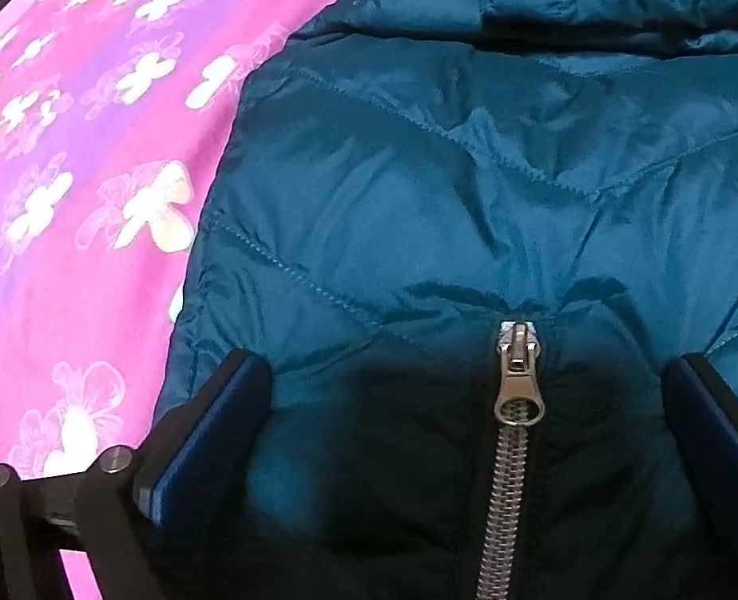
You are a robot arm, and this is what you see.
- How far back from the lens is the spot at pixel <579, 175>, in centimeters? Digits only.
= 11.6
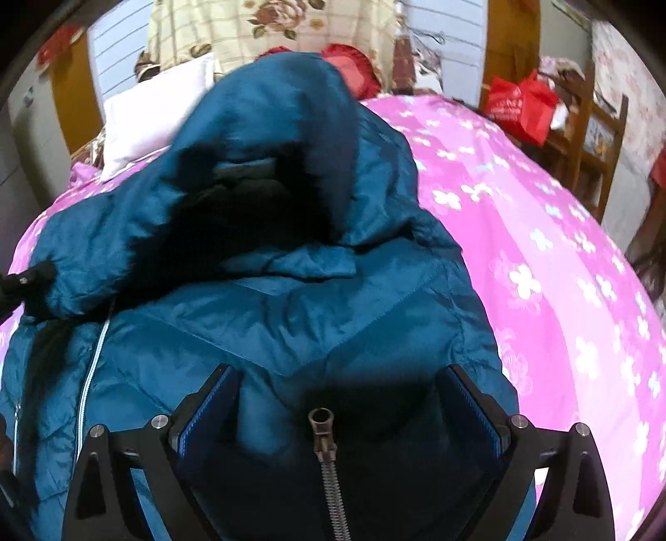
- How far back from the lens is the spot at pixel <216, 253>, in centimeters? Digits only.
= 15.0
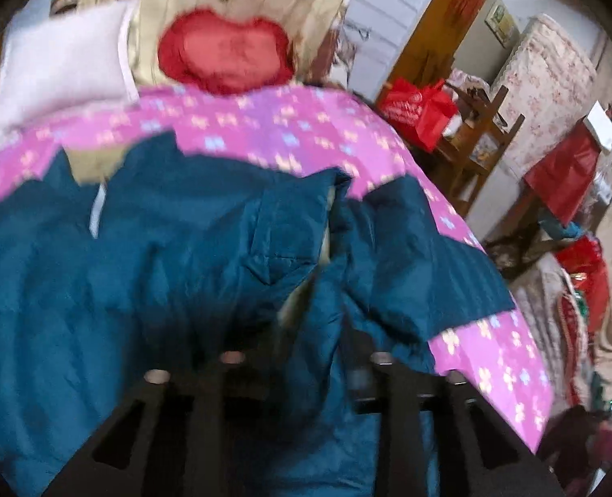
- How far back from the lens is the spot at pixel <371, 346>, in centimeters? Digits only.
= 8.7
